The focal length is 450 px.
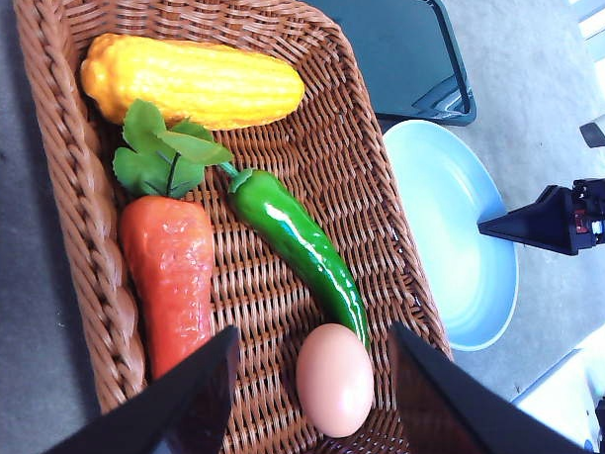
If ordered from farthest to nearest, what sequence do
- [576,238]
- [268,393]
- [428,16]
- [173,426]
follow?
[428,16]
[576,238]
[268,393]
[173,426]

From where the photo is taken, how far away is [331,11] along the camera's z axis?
15.90 inches

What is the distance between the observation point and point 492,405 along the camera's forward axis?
8.1 centimetres

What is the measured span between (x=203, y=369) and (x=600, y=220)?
38.9 cm

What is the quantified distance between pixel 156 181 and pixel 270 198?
0.207ft

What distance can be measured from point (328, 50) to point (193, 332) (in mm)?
204

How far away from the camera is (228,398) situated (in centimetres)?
11.3

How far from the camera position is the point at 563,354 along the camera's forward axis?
1.626ft

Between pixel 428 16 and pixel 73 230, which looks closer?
pixel 73 230

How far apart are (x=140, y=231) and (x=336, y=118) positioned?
0.525 feet

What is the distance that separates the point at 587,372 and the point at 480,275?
0.696ft

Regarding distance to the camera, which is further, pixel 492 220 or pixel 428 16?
pixel 428 16

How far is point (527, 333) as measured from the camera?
46.2 cm

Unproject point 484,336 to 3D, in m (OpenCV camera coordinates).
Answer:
(0.159, 0.096, 0.388)

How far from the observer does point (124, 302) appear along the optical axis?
0.183 meters

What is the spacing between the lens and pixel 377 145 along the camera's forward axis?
11.59 inches

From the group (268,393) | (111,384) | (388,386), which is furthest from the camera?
(388,386)

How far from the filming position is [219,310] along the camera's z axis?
0.824 ft

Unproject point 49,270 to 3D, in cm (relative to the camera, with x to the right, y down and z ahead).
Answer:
(-12.0, 2.1, 22.1)

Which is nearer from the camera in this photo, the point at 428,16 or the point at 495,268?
the point at 495,268

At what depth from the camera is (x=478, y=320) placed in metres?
0.407

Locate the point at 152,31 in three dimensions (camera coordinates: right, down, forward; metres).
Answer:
(-0.082, -0.108, 0.252)

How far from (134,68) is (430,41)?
38.7 centimetres
